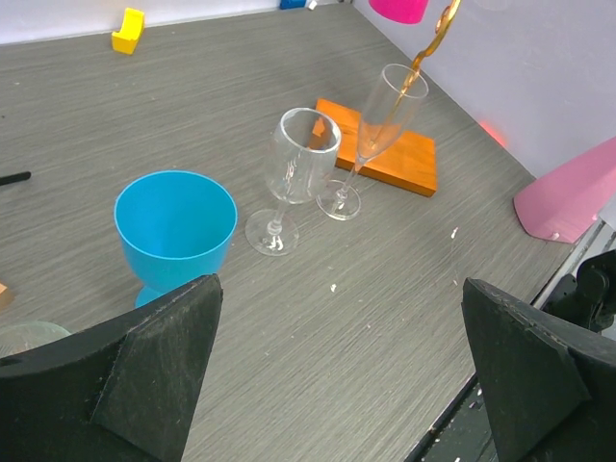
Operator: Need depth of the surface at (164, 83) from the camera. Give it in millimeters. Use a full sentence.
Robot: Along the camera's viewing axis, the surface at (164, 83) is 623 mm out.
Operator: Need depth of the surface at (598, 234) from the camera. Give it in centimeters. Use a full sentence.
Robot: From the viewpoint of this photo, the surface at (598, 234) is 73.0 cm away.
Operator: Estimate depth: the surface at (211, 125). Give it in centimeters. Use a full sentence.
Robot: Relative to the camera, the surface at (211, 125) sits at a depth of 60.3 cm.
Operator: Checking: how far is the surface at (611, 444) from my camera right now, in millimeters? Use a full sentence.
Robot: The camera is separated from the surface at (611, 444) by 62 mm.
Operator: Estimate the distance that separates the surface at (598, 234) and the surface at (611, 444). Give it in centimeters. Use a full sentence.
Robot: Going straight from the surface at (598, 234) to the surface at (611, 444) covers 83.4 cm.
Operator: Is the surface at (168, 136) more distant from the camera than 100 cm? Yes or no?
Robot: no
